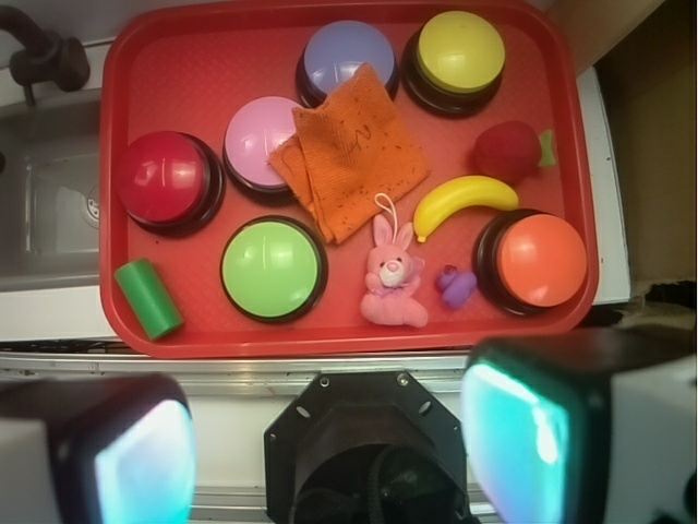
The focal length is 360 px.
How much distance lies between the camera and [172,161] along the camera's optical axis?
0.879ft

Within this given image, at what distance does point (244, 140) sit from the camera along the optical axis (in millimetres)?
272

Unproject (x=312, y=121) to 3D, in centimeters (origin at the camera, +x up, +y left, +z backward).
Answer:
(9.8, 1.3, -24.0)

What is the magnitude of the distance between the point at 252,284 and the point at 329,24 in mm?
242

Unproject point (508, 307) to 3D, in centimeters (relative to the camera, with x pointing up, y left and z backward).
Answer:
(-3.3, -14.4, -28.9)

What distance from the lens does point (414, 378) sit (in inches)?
11.09

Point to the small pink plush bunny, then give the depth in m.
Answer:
[393,286], 0.273 m

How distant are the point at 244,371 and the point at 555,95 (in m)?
0.363

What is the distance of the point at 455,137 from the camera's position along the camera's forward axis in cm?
30.8

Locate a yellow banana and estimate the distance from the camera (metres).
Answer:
(465, 201), 0.285 metres

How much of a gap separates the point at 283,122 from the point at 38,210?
0.239 metres

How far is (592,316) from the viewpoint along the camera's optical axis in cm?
31.4

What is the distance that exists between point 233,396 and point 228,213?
15.1 cm

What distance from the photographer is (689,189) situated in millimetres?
260

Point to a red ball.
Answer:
(507, 150)

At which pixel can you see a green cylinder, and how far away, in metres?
[147, 297], 0.272 metres

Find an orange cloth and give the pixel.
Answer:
[351,147]

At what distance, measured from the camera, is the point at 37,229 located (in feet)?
1.007

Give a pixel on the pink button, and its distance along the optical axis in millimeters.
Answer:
[262, 137], 271 millimeters

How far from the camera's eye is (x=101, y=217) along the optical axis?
0.284 metres
